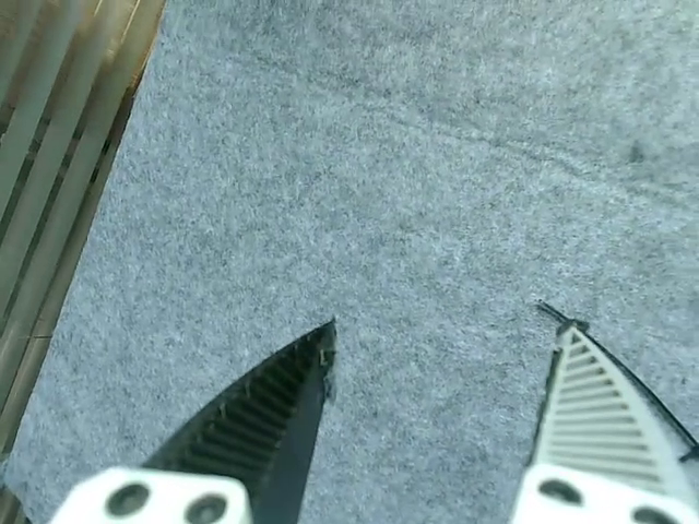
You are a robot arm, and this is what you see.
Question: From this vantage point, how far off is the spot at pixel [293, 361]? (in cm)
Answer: About 11.8 cm.

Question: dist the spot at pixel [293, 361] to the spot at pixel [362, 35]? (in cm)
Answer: Around 18.2 cm.

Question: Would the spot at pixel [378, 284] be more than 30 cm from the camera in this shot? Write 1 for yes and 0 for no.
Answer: 0

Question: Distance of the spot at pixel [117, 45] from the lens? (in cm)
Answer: The depth is 30.3 cm.

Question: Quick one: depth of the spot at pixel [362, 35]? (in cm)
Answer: Estimated at 24.0 cm.

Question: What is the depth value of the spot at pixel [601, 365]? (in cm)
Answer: I'd estimate 10.6 cm.

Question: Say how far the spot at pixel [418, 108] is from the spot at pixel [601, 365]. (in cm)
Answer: About 15.4 cm apart.

